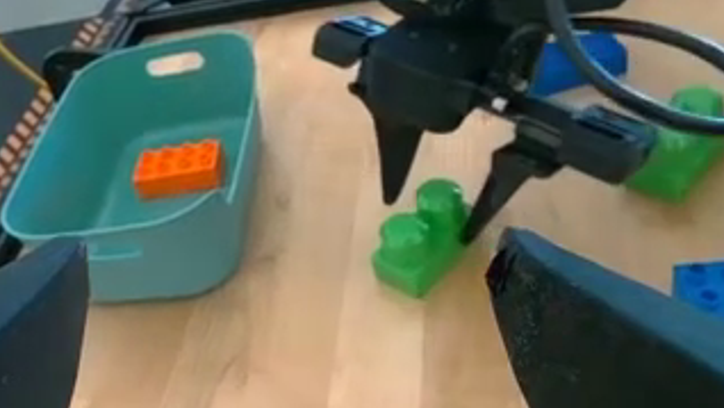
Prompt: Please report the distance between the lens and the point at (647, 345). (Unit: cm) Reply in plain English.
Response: It's about 8.0 cm away.

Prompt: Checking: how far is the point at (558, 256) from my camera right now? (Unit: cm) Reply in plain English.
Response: The camera is 10.0 cm from the point at (558, 256).

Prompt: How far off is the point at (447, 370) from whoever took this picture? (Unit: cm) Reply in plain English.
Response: 39.3 cm.

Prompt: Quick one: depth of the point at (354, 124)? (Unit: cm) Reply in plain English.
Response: It's roughly 55.9 cm from the lens.

